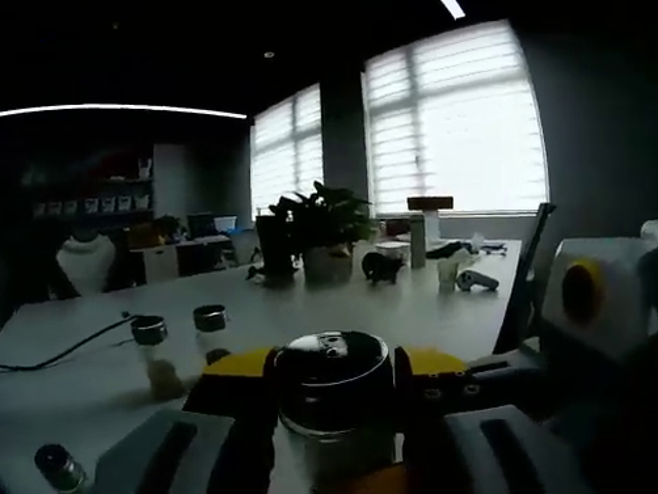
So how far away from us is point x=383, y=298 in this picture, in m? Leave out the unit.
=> 0.770
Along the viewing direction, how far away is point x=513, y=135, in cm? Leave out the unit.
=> 168.2
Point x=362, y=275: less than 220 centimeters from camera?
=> yes
